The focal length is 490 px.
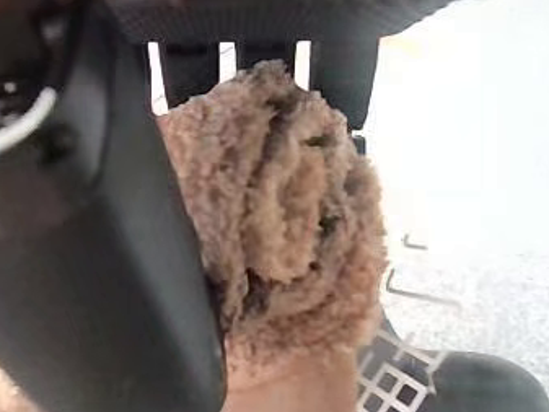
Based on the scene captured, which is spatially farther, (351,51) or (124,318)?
(351,51)

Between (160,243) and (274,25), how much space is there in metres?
0.035

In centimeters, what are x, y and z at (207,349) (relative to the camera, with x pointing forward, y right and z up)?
(8.0, -1.1, -2.3)

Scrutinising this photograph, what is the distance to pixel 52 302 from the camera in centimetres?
6.0

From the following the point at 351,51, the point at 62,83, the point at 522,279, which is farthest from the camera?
the point at 522,279

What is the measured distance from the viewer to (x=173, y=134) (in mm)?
90

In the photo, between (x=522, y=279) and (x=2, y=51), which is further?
(x=522, y=279)

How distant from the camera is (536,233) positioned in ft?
1.603

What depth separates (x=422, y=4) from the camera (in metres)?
0.064

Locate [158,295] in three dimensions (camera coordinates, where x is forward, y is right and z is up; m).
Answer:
(0.067, -0.016, -0.012)

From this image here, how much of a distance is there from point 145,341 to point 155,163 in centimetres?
2.5

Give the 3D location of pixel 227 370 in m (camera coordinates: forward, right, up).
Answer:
(0.095, -0.009, -0.031)

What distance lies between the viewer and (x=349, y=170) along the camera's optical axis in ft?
0.317

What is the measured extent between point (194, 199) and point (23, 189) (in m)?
0.035

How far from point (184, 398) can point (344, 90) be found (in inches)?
3.04

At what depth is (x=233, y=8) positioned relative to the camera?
6.2cm

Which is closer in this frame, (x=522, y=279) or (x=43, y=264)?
(x=43, y=264)

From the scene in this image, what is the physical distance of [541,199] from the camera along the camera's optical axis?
51.2 centimetres

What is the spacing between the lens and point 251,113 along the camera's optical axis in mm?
92

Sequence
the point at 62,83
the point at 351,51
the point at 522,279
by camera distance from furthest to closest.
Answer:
1. the point at 522,279
2. the point at 351,51
3. the point at 62,83

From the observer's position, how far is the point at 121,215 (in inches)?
2.32

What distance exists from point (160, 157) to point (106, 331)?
0.081 ft

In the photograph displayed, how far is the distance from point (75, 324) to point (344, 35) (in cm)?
5.7
